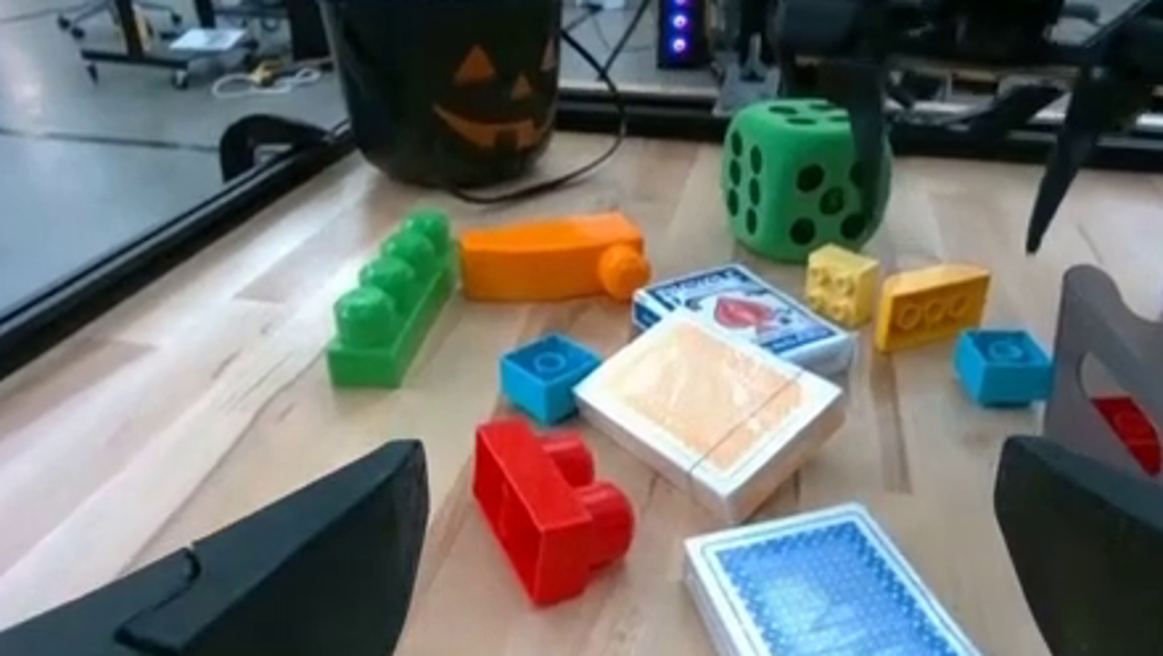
Which side of the green block at (796, 181) is the orange block at (548, 260) on, left or right? Left
Someone directly behind the camera, looking where it looks, wants to face the green block at (796, 181). Should they turn right or left? Right
If paint floods the photo upward from the bottom, does the blue block at (543, 369) stay clear of it longer than the red block at (561, 517)? Yes
Rotate this image 180 degrees: would the blue block at (543, 369) then appear lower than the orange block at (548, 260)? No
With +z pointing forward from the camera, does the red block at (561, 517) have the greater z coordinate compared with the orange block at (548, 260)? No
